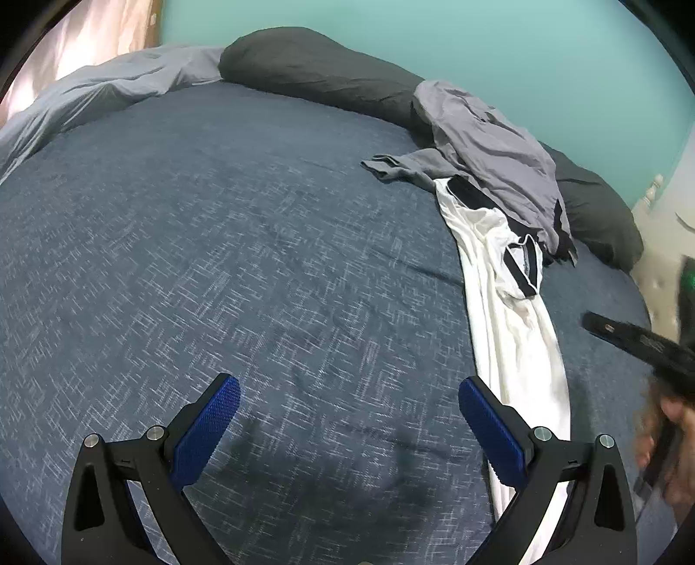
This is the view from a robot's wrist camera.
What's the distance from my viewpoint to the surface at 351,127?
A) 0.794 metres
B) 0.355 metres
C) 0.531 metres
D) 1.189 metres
C)
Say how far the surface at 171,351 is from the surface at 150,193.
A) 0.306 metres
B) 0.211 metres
B)
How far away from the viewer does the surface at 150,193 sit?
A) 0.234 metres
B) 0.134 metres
A)
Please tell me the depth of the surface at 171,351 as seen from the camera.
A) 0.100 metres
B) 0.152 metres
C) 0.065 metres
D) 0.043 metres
B)
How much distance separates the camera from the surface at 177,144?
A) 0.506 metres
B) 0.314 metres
B)
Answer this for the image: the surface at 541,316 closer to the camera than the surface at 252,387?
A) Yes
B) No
B)
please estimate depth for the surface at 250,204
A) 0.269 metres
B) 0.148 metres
A)
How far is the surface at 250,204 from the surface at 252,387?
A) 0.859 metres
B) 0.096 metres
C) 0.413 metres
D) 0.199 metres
D)
